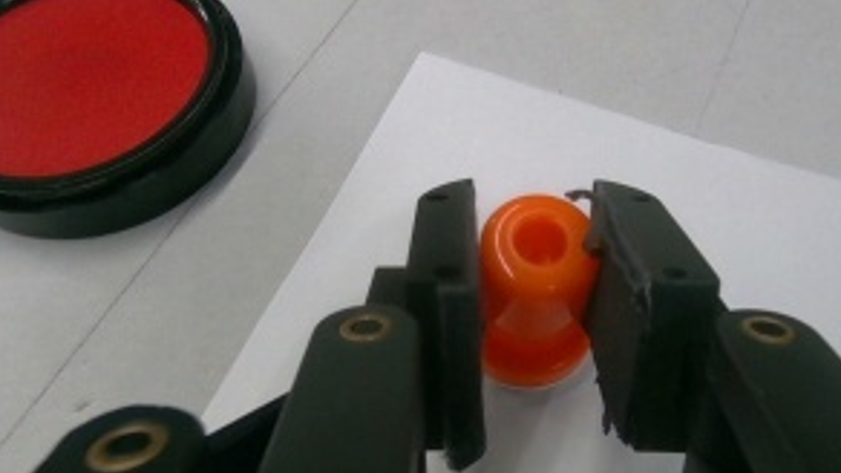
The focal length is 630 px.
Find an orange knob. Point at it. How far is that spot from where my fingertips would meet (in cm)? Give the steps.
Where the fingertips would meet: at (517, 270), depth ≈ 10.8 cm
Orange knob: at (537, 266), depth ≈ 10.0 cm
Ahead = object depth - fingertip depth = 10.0 - 10.8 = -0.8 cm
Right of the fingertips ≈ 0.3 cm
Down from the fingertips ≈ 0.0 cm
Distance = √(ahead² + right² + down²) = √((-0.8)² + 0.3² + 0.0²) = 0.9 cm
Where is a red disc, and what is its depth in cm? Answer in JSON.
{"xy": [70, 79], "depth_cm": 13.1}
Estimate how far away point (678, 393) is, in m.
0.083
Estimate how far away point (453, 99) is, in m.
0.145
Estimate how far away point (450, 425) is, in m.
0.082
